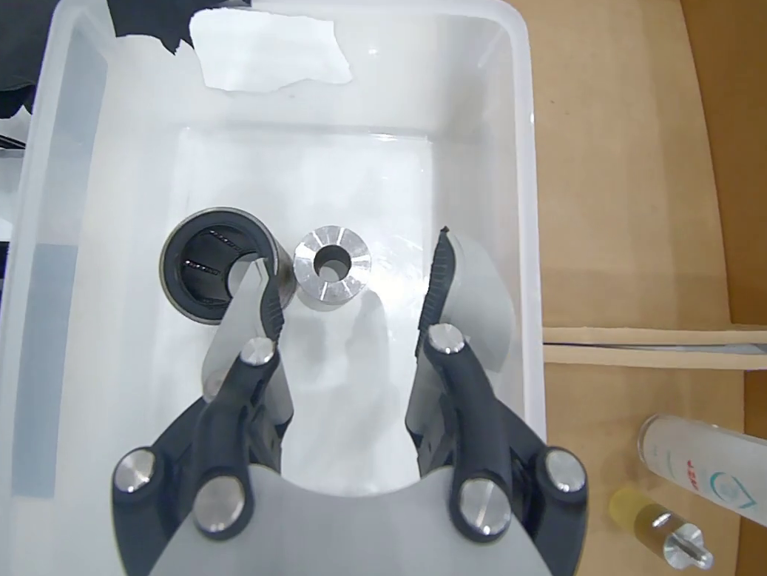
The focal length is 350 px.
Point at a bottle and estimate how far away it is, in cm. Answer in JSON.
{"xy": [657, 528], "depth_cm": 17.4}
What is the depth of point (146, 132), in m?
0.226
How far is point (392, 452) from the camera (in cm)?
21.3
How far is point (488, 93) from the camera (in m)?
0.167
